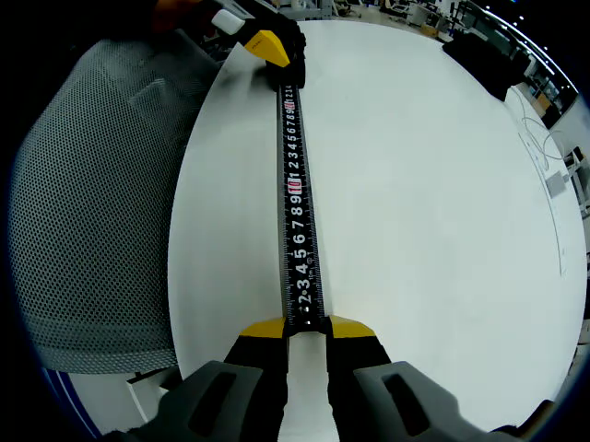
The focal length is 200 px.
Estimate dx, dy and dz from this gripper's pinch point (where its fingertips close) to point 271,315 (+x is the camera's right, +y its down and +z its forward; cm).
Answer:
(-2.6, 0.1, 0.1)

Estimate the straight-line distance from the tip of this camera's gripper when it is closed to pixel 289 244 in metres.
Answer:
0.052

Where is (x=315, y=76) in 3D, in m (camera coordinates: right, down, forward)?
(0.017, -0.193, 0.198)

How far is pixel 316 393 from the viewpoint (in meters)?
0.107

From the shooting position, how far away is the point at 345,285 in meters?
0.129

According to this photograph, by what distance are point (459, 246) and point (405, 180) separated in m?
0.076

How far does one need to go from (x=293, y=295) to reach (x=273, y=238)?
0.044 m

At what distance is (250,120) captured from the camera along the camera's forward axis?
7.08 inches

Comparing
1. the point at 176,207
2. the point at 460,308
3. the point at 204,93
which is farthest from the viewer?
the point at 204,93

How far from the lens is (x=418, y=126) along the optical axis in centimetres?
16.6

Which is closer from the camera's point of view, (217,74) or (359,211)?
(359,211)

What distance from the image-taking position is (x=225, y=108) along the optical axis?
191 millimetres

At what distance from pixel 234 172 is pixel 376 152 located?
0.418 ft

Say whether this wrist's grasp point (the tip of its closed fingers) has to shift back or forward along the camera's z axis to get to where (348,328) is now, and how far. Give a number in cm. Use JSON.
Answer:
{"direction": "back", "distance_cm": 3.8}

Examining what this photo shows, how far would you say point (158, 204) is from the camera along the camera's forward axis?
161 millimetres

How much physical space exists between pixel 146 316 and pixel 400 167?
0.267 m

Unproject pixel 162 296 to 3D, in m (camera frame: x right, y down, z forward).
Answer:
(-0.129, 0.065, 0.139)

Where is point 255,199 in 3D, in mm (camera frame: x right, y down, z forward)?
(-37, -22, 152)

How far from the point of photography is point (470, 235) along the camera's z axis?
130 mm

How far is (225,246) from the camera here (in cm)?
14.3

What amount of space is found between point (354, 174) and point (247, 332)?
0.447 feet

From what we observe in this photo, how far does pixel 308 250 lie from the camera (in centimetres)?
12.9

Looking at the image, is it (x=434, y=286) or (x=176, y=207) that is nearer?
(x=434, y=286)

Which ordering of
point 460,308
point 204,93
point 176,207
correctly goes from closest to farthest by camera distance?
point 460,308
point 176,207
point 204,93

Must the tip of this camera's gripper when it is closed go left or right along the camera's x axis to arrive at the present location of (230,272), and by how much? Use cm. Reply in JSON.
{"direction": "left", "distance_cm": 5.8}

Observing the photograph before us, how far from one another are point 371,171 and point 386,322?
12.0 cm

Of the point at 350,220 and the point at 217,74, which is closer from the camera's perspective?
the point at 350,220
